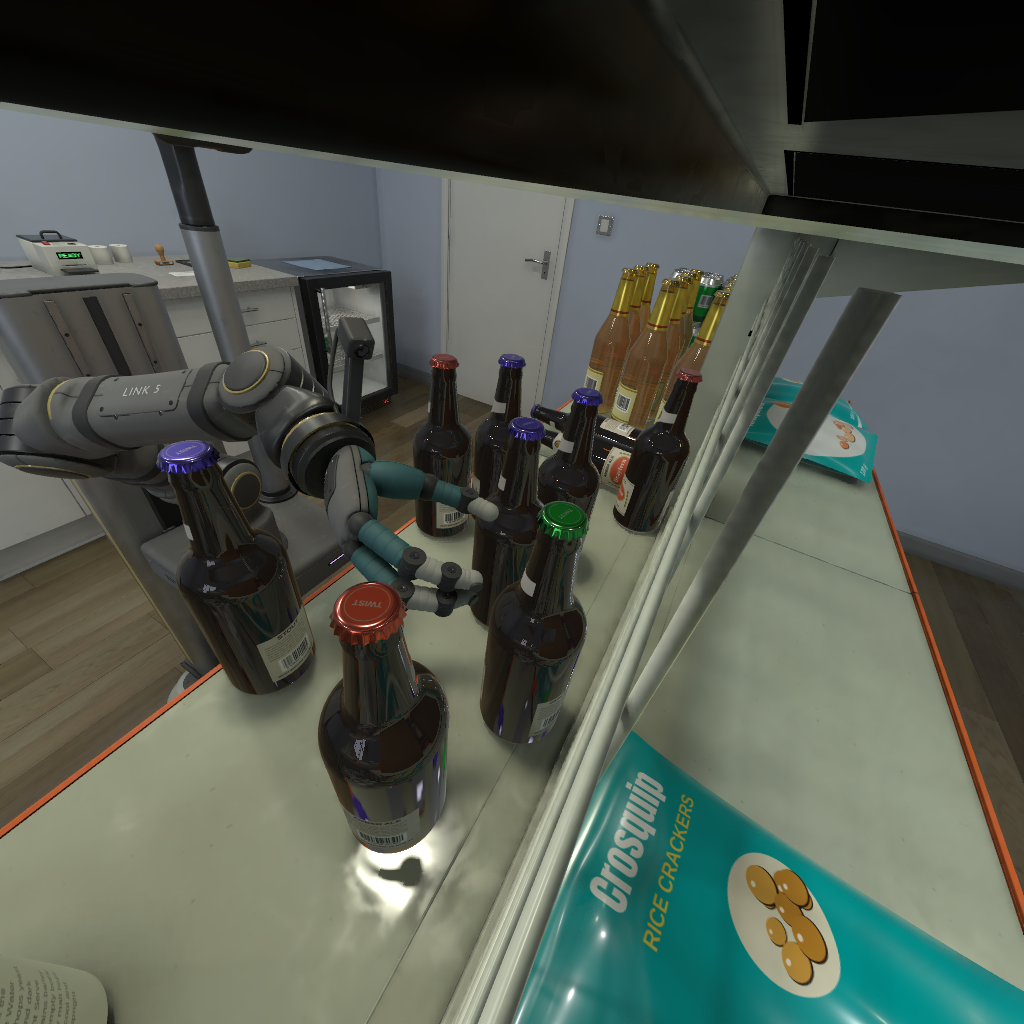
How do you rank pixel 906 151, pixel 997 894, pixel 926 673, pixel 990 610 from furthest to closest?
1. pixel 990 610
2. pixel 926 673
3. pixel 997 894
4. pixel 906 151

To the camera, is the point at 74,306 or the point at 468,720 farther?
the point at 74,306

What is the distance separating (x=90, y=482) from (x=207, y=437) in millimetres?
572

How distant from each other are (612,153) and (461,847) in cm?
36.8

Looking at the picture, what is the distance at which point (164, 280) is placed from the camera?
159.9 centimetres

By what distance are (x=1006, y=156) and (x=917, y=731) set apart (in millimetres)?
469

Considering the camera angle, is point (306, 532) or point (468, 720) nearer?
point (468, 720)

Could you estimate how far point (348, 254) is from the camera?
279.0 cm

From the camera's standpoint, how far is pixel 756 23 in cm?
7.0

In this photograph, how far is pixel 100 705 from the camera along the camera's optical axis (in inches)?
47.99

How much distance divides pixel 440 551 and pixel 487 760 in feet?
0.802

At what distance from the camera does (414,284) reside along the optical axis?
118.49 inches

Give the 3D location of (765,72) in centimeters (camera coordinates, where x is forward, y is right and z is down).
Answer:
(9.2, 5.7, -9.8)

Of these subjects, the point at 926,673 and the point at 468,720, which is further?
the point at 926,673

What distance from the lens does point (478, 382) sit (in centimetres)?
315.8

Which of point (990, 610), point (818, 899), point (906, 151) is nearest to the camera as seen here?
point (906, 151)

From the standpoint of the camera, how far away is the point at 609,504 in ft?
2.067

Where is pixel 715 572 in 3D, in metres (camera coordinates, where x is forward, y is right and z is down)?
(0.045, 0.022, 0.007)

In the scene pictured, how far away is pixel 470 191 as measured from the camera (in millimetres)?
2503

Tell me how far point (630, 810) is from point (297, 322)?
2408 mm

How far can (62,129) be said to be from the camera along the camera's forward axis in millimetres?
1562

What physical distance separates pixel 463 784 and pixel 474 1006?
0.263 m

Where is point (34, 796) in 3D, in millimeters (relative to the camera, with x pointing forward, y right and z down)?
(1036, -1204, 717)
